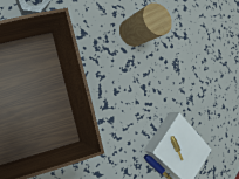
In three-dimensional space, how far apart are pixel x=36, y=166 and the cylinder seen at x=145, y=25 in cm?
20.4

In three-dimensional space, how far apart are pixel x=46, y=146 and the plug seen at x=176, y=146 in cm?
18.1

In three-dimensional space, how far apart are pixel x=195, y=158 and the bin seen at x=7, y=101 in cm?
28.7

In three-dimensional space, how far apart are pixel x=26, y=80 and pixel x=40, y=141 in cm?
7.9

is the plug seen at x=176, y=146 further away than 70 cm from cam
nope

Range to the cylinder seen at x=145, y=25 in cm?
29.2

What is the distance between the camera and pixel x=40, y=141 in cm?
29.3

